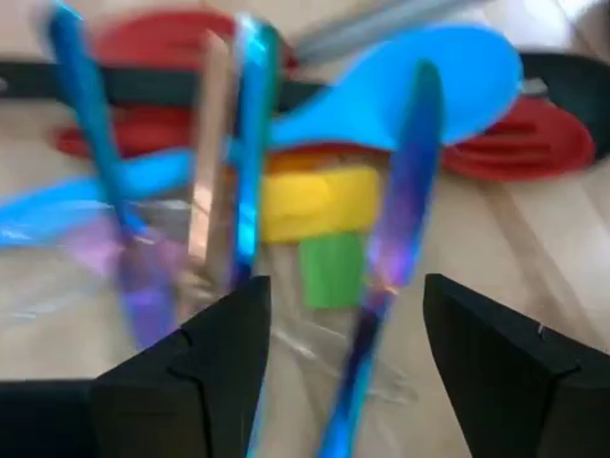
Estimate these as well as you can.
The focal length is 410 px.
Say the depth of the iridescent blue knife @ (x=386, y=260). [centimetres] 18.1 centimetres.
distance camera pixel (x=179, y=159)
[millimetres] 195 millimetres.
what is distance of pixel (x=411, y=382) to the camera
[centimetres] 18.9 centimetres.
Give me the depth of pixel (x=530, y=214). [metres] 0.214 metres.
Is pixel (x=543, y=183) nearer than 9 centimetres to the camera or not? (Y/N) N.
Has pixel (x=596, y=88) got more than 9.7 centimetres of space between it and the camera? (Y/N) Y.
